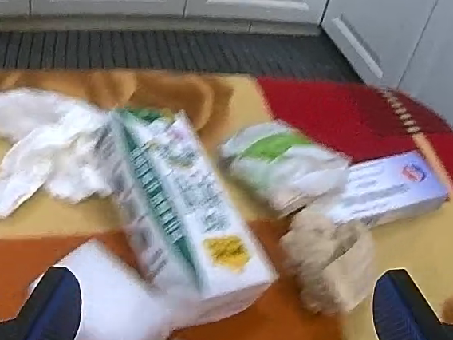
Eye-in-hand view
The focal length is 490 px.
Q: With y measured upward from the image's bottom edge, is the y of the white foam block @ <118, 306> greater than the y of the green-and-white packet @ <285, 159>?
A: no
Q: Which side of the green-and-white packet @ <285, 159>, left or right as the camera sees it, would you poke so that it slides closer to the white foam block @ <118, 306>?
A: right
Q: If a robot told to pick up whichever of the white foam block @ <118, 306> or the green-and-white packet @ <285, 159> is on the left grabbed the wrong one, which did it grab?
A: the green-and-white packet
